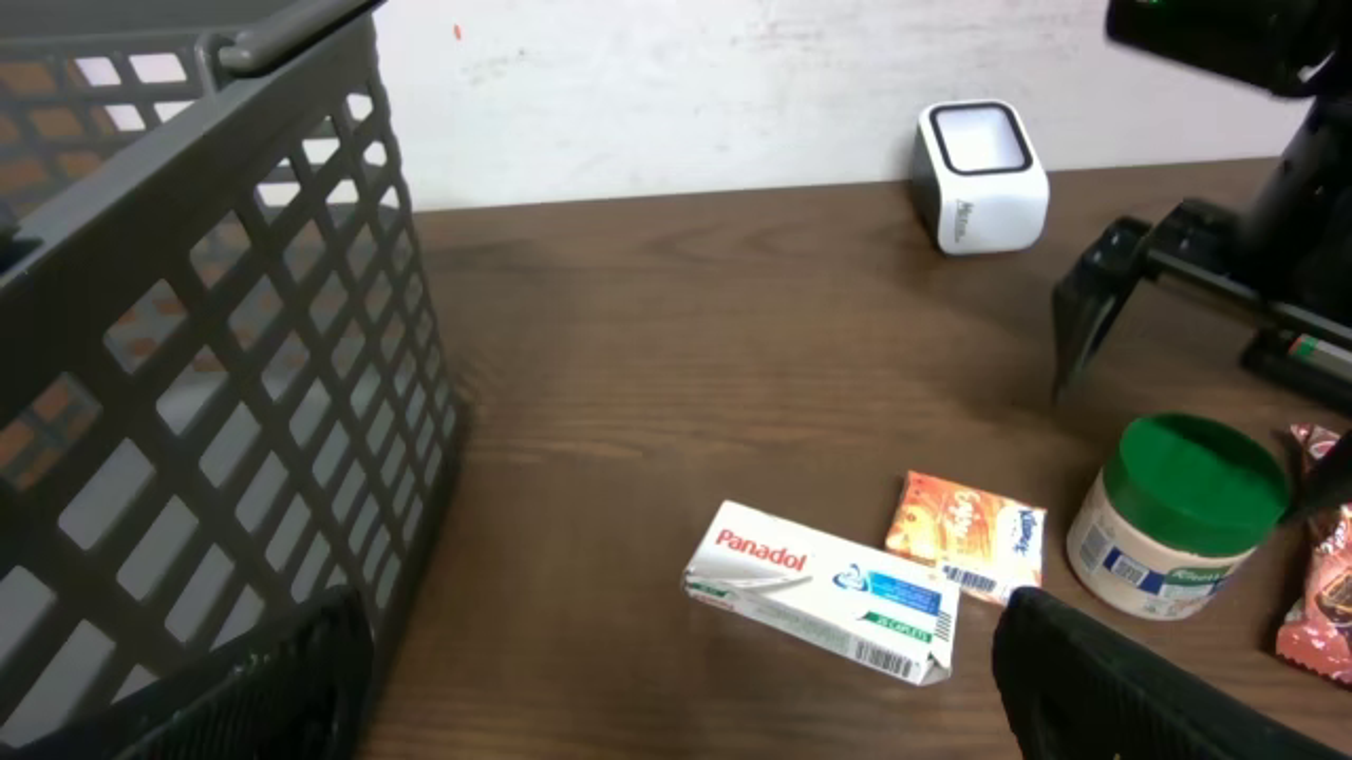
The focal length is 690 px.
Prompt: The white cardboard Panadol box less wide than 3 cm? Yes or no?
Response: no

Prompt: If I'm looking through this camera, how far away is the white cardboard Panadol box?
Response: 33.1 cm

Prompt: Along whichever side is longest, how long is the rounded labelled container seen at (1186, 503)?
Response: 10.0 cm

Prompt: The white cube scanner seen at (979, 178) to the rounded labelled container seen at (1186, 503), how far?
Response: 32.3 cm

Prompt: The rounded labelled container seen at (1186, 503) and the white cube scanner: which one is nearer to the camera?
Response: the rounded labelled container

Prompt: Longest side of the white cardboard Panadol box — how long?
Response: 12.5 cm

